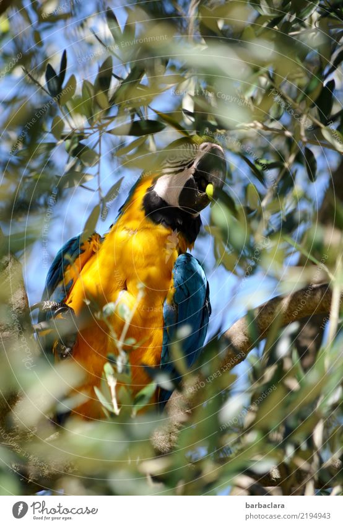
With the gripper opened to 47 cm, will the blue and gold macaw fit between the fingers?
Yes.
